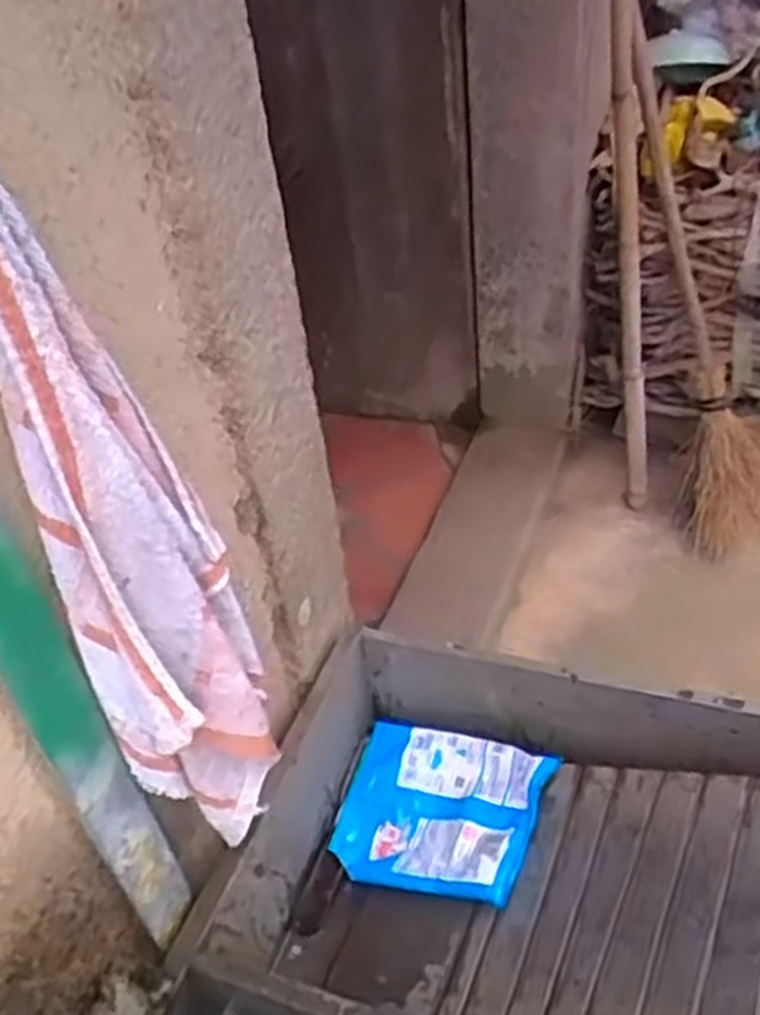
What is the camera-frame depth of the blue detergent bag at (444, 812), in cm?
92.6
